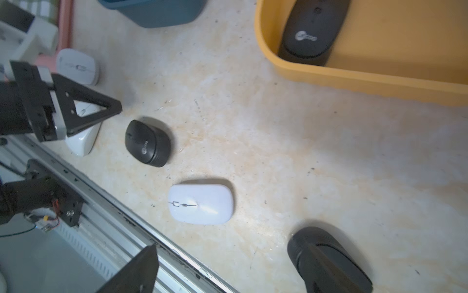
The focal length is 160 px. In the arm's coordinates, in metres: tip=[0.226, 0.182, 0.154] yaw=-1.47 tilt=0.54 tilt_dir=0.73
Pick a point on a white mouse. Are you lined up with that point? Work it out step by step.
White mouse: pixel (200, 204)
Going straight down, the gripper lands at: (265, 188)
Gap right in the picture ≈ -0.090 m
Gap up in the picture ≈ -0.023 m
Picture right, in the arm's axes = (cos(yaw), sin(yaw)) = (cos(-1.47), sin(-1.47)) = (0.101, -0.995)
Picture up, in the arm's axes = (-sin(yaw), cos(yaw)) = (0.995, 0.101)
Move = gap right × picture right + gap up × picture up = -0.090 × (0.101, -0.995) + (-0.023) × (0.995, 0.101) = (-0.032, 0.087) m
Goal = tip + move = (0.226, 0.182) + (-0.032, 0.087) = (0.194, 0.269) m
Length of the move = √((-0.032)² + 0.087²) = 0.093 m
Lined up (within 0.02 m)? 0.093 ≥ 0.02, so no
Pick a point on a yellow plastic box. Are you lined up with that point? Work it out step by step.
Yellow plastic box: pixel (400, 48)
Going straight down, the gripper lands at: (265, 188)
Gap right in the picture ≈ 0.138 m
Gap up in the picture ≈ 0.151 m
Picture right, in the arm's axes = (cos(yaw), sin(yaw)) = (cos(-1.47), sin(-1.47)) = (0.101, -0.995)
Picture up, in the arm's axes = (-sin(yaw), cos(yaw)) = (0.995, 0.101)
Move = gap right × picture right + gap up × picture up = 0.138 × (0.101, -0.995) + 0.151 × (0.995, 0.101) = (0.164, -0.122) m
Goal = tip + move = (0.226, 0.182) + (0.164, -0.122) = (0.390, 0.060) m
Length of the move = √(0.164² + (-0.122)²) = 0.204 m
Lined up (within 0.02 m)? 0.204 ≥ 0.02, so no
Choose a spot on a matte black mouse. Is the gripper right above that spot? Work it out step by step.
Matte black mouse: pixel (147, 141)
Going straight down, the gripper lands at: (265, 188)
Gap right in the picture ≈ -0.176 m
Gap up in the picture ≈ 0.062 m
Picture right, in the arm's axes = (cos(yaw), sin(yaw)) = (cos(-1.47), sin(-1.47)) = (0.101, -0.995)
Picture up, in the arm's axes = (-sin(yaw), cos(yaw)) = (0.995, 0.101)
Move = gap right × picture right + gap up × picture up = -0.176 × (0.101, -0.995) + 0.062 × (0.995, 0.101) = (0.044, 0.181) m
Goal = tip + move = (0.226, 0.182) + (0.044, 0.181) = (0.270, 0.363) m
Length of the move = √(0.044² + 0.181²) = 0.186 m
Lined up (within 0.02 m)? 0.186 ≥ 0.02, so no
